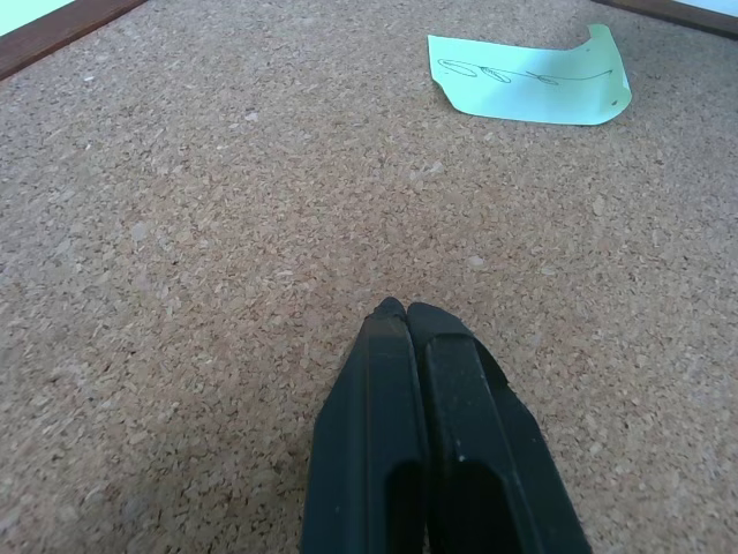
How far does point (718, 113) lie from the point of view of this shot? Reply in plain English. The camera sees point (718, 113) at a depth of 16.6 centimeters.
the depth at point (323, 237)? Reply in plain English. The camera is separated from point (323, 237) by 11.8 centimeters.
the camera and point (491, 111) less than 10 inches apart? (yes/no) Yes.
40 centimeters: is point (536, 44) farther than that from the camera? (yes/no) No.
